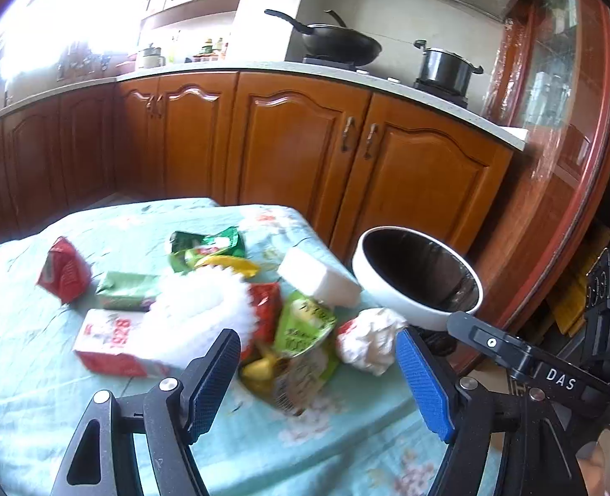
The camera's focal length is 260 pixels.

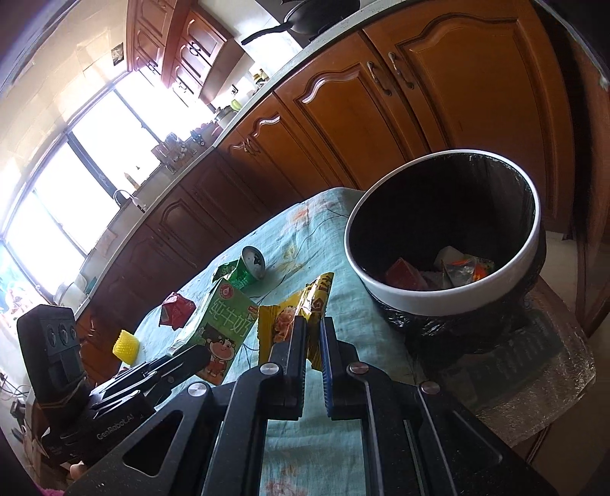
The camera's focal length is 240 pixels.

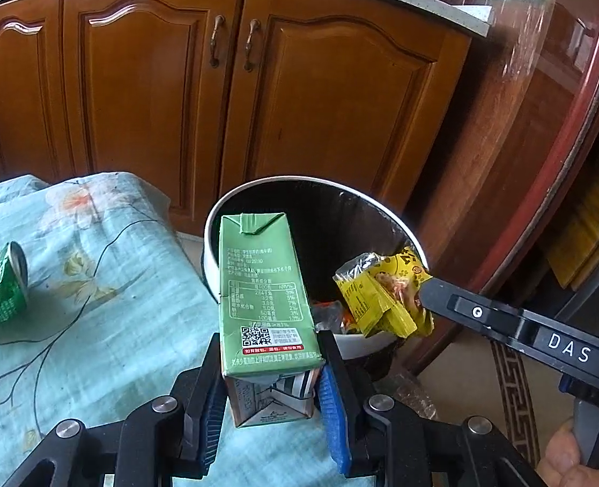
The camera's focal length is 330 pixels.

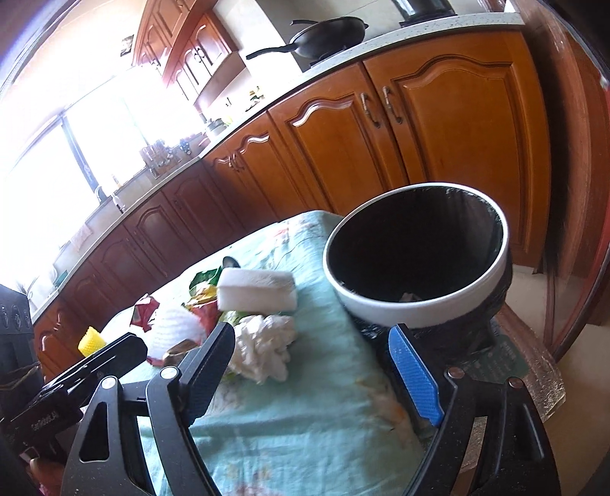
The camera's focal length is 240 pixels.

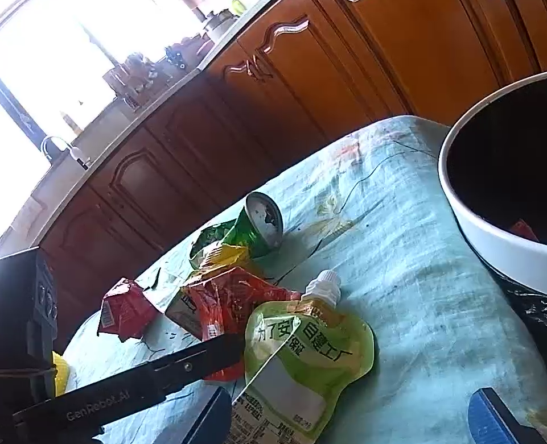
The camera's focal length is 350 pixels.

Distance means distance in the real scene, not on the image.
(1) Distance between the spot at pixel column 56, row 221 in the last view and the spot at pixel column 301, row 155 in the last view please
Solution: 109.9 centimetres.
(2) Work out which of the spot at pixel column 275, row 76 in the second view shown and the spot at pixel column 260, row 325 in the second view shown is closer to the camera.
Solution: The spot at pixel column 260, row 325 in the second view shown.
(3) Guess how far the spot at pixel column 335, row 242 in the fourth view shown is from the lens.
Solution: 27.2 centimetres.
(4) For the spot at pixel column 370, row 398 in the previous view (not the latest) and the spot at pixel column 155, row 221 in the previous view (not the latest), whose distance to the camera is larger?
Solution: The spot at pixel column 155, row 221 in the previous view (not the latest).
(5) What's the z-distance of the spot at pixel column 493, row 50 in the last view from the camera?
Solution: 51.5 centimetres.
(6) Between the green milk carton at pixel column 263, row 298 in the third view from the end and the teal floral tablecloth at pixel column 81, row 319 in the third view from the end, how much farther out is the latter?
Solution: 7.4 centimetres.
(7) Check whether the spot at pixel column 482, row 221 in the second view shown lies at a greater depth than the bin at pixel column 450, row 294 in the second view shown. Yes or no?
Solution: Yes.
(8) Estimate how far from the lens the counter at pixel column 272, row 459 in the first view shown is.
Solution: 12.6 centimetres.
